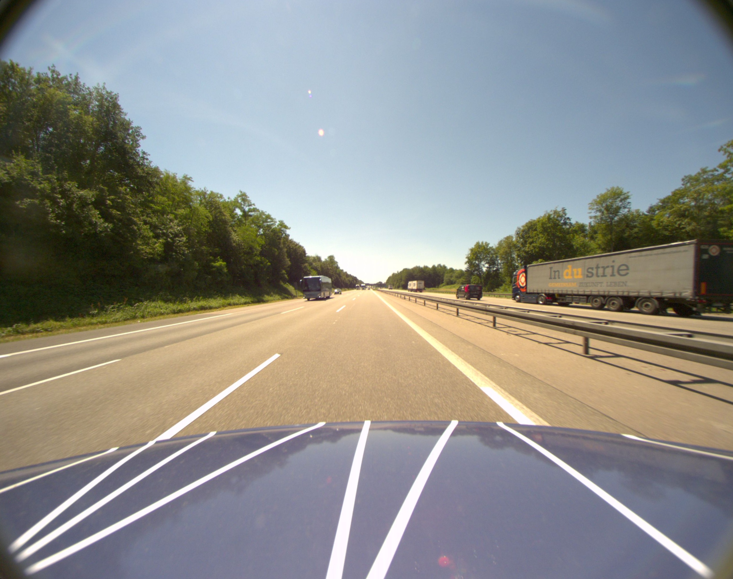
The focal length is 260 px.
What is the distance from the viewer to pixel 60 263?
15.3m

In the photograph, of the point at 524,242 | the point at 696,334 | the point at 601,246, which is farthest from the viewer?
the point at 524,242

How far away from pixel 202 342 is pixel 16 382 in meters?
3.76

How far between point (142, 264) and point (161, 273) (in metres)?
1.45

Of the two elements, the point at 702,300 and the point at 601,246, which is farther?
the point at 601,246

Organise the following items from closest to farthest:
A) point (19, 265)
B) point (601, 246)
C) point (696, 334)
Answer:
1. point (696, 334)
2. point (19, 265)
3. point (601, 246)

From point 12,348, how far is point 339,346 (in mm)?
11203

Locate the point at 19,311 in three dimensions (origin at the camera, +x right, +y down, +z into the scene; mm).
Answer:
(-17233, 930, 12740)

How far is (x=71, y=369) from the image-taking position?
5874mm

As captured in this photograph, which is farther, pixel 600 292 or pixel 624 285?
pixel 600 292

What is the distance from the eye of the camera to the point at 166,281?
75.5 ft

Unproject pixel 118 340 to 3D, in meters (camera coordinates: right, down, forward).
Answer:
(-9.23, 1.79, 9.53)

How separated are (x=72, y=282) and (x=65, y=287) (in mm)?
424

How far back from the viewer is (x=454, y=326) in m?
10.6

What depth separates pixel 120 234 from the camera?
19.5m

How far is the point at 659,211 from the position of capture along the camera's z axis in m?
49.7

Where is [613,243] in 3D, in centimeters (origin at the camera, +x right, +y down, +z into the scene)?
(4934, -974, 5179)

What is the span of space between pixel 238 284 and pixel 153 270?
14.7 m

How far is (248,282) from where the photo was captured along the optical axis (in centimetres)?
3866

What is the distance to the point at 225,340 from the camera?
29.1 ft

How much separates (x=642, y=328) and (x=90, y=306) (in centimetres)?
2832

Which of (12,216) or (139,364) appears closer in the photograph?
(139,364)

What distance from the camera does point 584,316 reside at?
1429 centimetres
